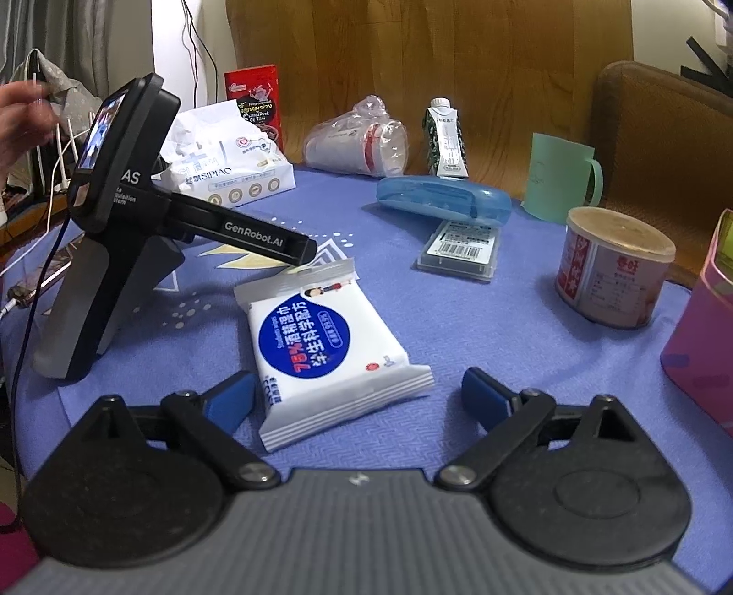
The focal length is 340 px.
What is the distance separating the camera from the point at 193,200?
0.544ft

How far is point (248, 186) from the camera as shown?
0.38 meters

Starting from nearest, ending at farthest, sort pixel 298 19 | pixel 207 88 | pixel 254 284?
pixel 254 284 → pixel 298 19 → pixel 207 88

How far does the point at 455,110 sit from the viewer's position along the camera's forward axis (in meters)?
0.43

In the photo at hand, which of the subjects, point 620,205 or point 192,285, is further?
point 620,205

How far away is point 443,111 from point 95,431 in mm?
507

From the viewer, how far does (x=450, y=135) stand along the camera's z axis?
0.42 metres

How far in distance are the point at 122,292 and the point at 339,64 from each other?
0.55m

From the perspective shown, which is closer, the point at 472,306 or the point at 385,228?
the point at 472,306

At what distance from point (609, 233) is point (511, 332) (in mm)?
95

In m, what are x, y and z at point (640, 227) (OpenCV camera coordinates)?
(0.206, -0.047, 0.181)

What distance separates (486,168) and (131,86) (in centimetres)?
46.5

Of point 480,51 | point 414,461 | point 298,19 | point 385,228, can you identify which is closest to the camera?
point 414,461

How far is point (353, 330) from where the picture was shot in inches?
6.73

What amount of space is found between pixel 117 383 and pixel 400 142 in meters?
0.46

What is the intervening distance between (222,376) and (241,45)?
75.3cm

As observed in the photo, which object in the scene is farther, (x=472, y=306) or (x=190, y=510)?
(x=472, y=306)

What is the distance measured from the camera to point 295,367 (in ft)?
0.50

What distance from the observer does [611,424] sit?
6.8 cm

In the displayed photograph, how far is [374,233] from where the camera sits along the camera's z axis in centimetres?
30.4

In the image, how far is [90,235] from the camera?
0.461 ft

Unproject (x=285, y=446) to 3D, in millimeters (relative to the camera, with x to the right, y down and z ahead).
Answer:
(-30, 65, 132)

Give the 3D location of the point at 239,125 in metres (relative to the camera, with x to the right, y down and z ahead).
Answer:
(-0.157, -0.224, 0.400)
